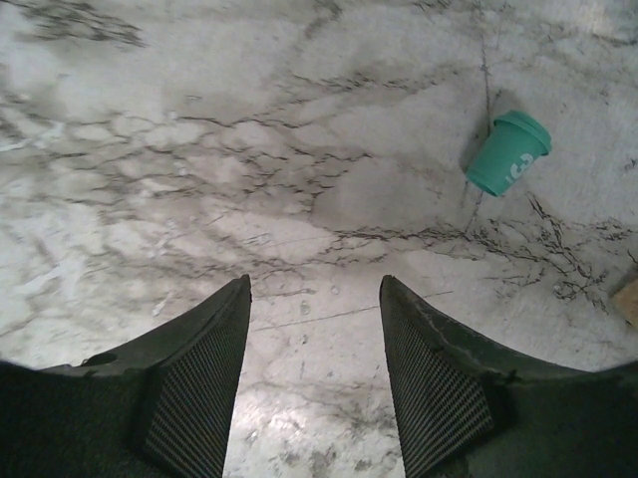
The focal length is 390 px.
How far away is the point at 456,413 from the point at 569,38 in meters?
0.272

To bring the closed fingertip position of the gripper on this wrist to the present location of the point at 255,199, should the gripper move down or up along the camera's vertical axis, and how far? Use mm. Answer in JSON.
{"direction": "up", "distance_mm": 43}

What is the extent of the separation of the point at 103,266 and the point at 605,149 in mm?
327

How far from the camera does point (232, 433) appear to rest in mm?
248

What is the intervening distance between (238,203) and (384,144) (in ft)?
0.318

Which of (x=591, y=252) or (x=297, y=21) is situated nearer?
(x=297, y=21)

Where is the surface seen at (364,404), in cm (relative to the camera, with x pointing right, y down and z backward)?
(2.8, 10.6, -25.3)

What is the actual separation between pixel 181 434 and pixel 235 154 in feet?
0.614

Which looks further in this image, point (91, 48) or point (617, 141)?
point (617, 141)

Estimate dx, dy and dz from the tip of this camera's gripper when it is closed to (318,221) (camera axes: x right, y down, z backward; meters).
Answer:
(0.004, -0.030, -0.095)

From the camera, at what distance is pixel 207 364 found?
0.306ft

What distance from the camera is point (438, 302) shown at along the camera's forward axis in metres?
0.251

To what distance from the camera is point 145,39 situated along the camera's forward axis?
231 mm

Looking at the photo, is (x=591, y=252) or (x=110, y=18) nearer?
(x=110, y=18)

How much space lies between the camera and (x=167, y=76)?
233mm

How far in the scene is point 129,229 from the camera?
0.777 feet

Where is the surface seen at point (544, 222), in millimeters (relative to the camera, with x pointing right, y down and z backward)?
(145, -12, -252)

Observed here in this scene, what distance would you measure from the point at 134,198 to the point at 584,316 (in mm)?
299

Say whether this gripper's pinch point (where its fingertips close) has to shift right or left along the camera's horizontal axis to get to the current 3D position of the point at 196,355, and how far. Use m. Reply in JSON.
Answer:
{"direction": "left", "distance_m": 0.021}

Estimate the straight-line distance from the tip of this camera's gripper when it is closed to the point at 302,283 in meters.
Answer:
0.097

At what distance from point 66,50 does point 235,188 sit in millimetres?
128

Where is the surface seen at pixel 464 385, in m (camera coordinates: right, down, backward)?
(0.024, 0.025, -0.066)

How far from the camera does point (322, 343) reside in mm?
248

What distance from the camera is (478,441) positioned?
0.063 m

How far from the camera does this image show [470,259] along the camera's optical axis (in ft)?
0.823
